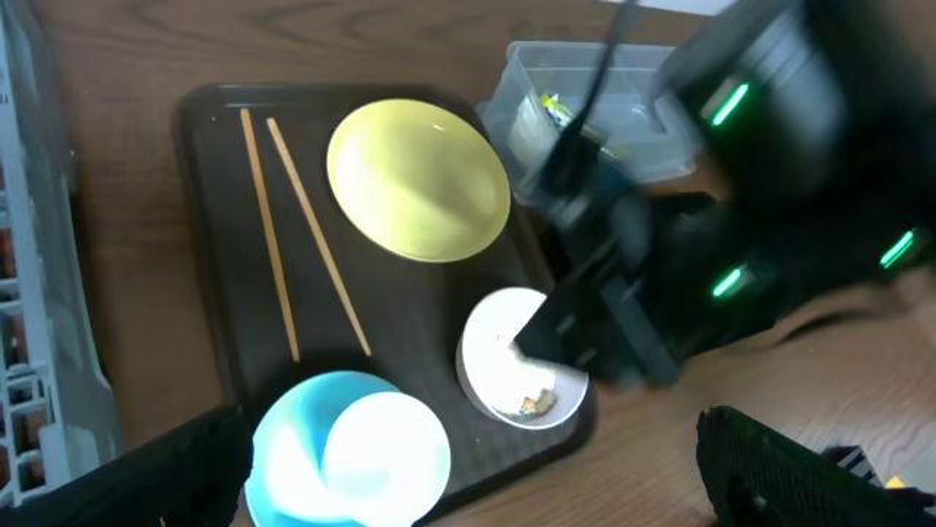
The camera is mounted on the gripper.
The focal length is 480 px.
(1) Would a 10 centimetres advance of the TCP along its approach vector fall short of the light blue bowl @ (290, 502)? True or false?
Solution: True.
(2) How much space is there between your fingertips and the thin wooden chopstick @ (244, 111)? In cm, please. Round it. Don't use digits.
Solution: Forty-three centimetres.
(3) Relative to the gripper, how far over to the left or right is the light blue bowl? In cm, please. Round it. Don't use digits.
Solution: Left: twelve centimetres.
(4) Do we move right or left to line up with the round yellow plate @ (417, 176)?
Solution: Left.
(5) The gripper tips — how far from the dish rack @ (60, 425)? In cm, please. Round it. Don't use digits.
Solution: Twenty-three centimetres.
